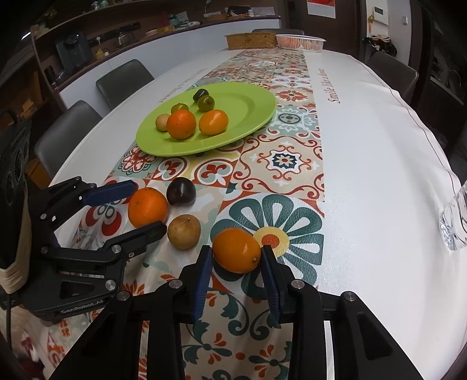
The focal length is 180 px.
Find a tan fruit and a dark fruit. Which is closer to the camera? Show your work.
Tan fruit: at (184, 231), depth: about 12.9 cm
Dark fruit: at (180, 190), depth: about 15.6 cm
Comparison: 12.9 < 15.6
Closer: tan fruit
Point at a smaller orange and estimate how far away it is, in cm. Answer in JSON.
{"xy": [213, 123], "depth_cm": 20.2}
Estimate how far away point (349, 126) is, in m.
0.212
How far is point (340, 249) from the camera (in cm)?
12.4
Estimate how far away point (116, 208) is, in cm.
18.5
